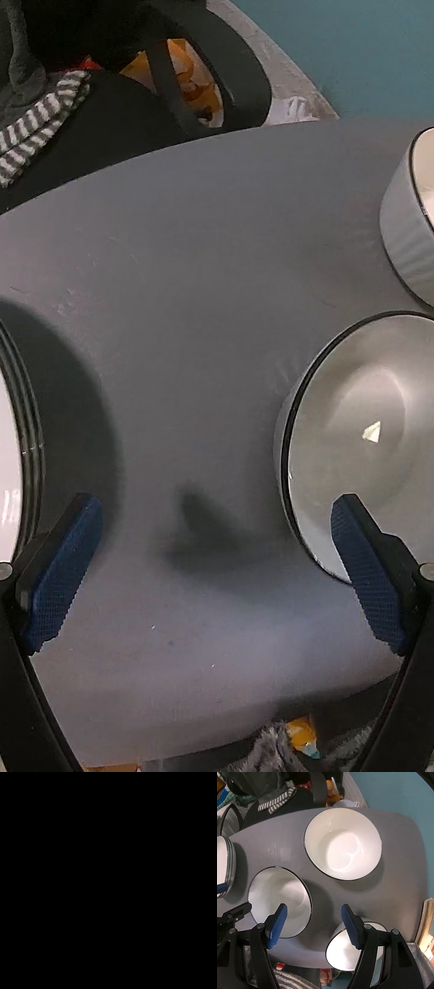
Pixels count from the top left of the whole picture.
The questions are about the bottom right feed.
[request] From the camera, how far is point <260, 905>?
[reply] Around 0.152 meters
[request] camera to the near-edge bowl at <351, 950> distance pls
[reply] Around 0.175 meters
[request] Point <255, 841> from the near-edge bowl at <351, 950>, distance?
[reply] Around 0.326 meters
[request] In terms of distance to the camera, which is greater: point <285, 795> or point <255, 841>?
[reply] Point <285, 795>
[request] Work out how far point <285, 795> is from point <350, 905>.
[reply] Around 0.562 meters
